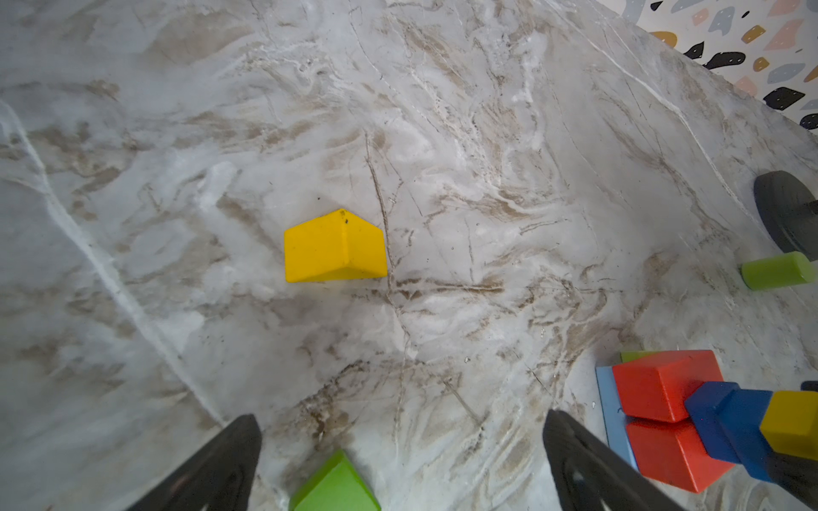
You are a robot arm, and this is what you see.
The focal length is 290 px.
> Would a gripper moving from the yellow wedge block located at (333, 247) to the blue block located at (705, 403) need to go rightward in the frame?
Yes.
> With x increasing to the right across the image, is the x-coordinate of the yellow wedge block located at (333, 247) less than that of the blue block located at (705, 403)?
Yes.
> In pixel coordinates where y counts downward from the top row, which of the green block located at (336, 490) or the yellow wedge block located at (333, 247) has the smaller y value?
The yellow wedge block.
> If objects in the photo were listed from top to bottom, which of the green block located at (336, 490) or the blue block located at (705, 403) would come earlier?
The blue block.
